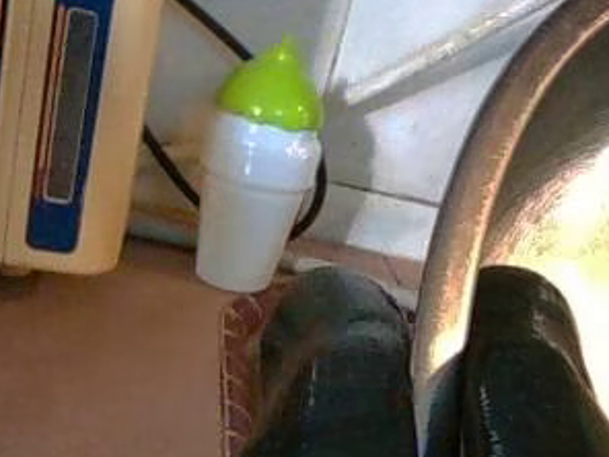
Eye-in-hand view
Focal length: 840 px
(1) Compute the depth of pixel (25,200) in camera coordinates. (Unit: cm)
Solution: It's roughly 30.1cm from the lens.
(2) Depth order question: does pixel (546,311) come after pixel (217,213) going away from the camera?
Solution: no
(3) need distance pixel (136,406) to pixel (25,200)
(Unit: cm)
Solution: Just about 8.4cm.
